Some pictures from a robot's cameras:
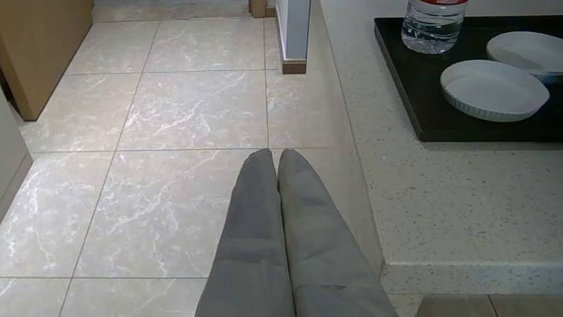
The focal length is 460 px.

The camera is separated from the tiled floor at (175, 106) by 2.1 metres.
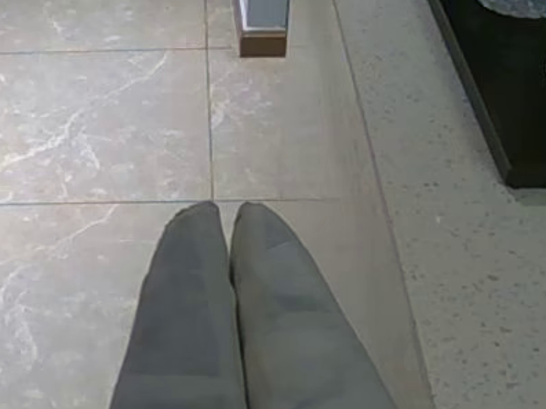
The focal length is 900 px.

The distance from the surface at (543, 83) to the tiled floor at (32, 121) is 1.7 metres.
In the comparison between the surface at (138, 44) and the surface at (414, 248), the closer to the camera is the surface at (414, 248).
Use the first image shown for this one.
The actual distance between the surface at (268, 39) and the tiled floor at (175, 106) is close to 0.8 metres.
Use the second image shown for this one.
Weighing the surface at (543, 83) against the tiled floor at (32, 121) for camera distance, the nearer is the surface at (543, 83).
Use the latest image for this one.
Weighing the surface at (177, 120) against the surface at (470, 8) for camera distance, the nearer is the surface at (470, 8).
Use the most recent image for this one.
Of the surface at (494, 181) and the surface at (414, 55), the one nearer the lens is the surface at (494, 181).
